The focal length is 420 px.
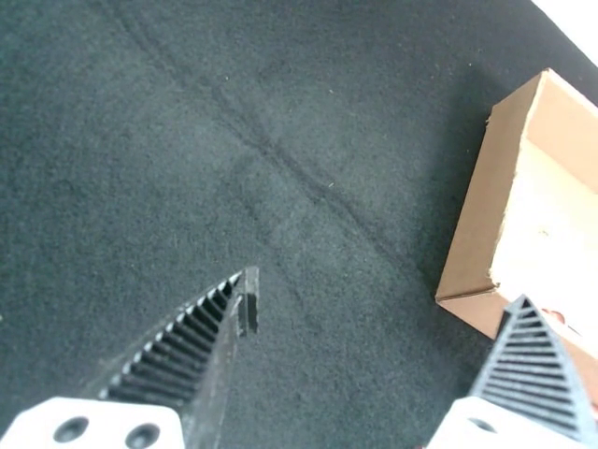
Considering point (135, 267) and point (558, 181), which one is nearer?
point (135, 267)

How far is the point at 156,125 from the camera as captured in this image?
279 millimetres

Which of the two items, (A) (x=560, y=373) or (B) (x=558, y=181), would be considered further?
(B) (x=558, y=181)

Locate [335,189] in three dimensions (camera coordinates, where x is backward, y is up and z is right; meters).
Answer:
(-0.315, 0.024, 0.026)

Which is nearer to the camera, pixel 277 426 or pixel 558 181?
pixel 277 426

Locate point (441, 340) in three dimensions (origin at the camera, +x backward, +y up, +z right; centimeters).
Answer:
(-30.5, -8.6, 10.1)

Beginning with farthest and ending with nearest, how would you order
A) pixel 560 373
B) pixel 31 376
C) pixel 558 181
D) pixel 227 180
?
pixel 558 181 > pixel 227 180 > pixel 31 376 > pixel 560 373

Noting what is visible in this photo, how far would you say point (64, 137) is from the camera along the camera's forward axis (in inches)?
10.05

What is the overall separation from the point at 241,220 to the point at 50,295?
0.382 ft

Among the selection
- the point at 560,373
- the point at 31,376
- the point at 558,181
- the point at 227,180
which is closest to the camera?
the point at 560,373

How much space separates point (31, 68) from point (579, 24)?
58.5cm

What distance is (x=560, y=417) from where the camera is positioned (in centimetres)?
8.0

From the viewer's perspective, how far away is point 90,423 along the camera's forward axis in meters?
0.07

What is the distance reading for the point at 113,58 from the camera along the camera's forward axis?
0.931ft

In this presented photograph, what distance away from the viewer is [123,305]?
0.782ft

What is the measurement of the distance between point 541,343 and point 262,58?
11.43 inches

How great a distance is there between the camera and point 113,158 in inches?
10.33

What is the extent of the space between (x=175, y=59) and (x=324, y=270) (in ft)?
0.60

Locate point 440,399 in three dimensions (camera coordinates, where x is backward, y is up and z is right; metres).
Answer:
(-0.288, -0.121, 0.095)

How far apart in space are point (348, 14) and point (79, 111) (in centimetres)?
24.2

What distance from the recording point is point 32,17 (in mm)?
271

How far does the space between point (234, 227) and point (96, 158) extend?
0.09 metres

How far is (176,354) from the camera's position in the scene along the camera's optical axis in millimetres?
95
